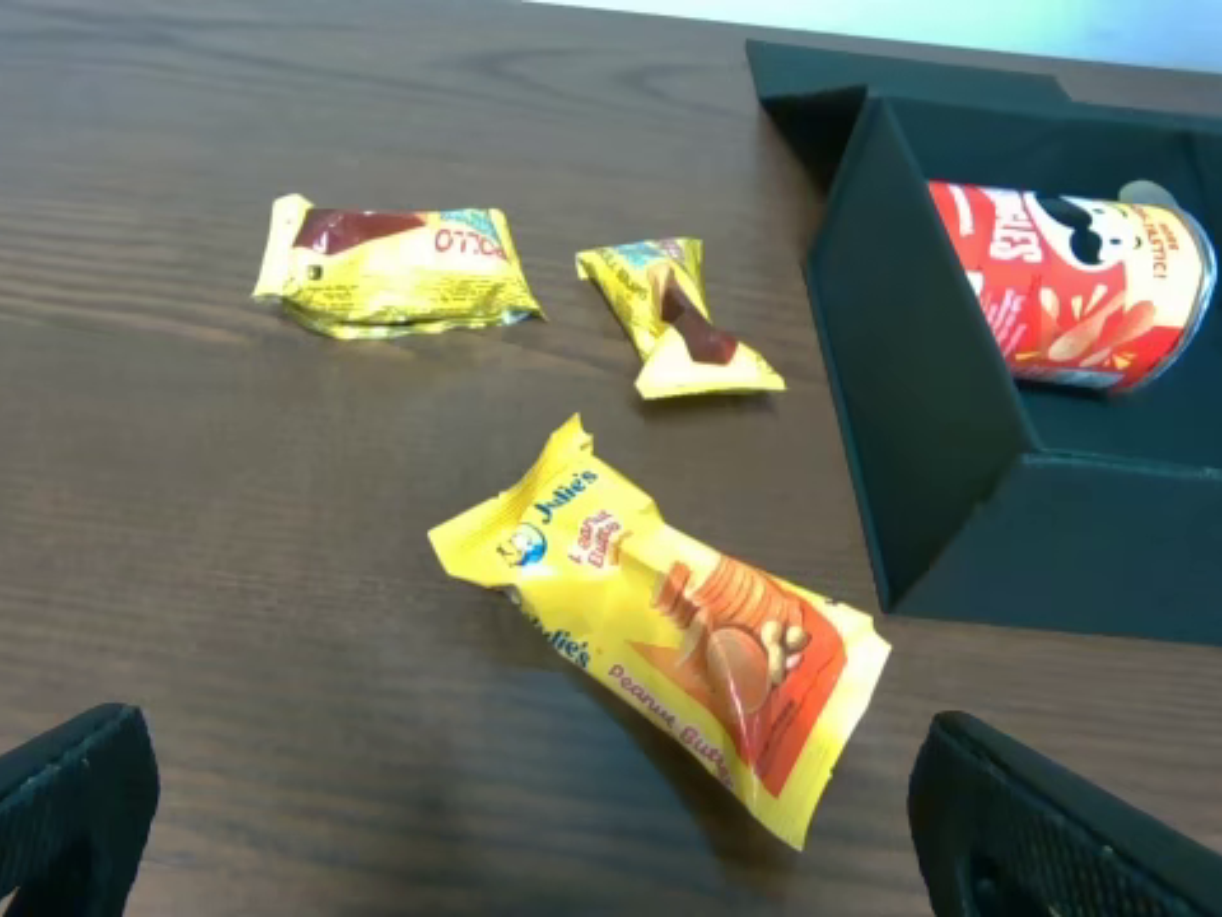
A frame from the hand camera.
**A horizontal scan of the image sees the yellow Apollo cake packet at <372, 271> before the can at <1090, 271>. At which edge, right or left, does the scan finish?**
right

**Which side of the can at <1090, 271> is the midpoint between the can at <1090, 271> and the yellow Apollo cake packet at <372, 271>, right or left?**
left

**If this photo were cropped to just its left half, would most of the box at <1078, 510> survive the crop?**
no

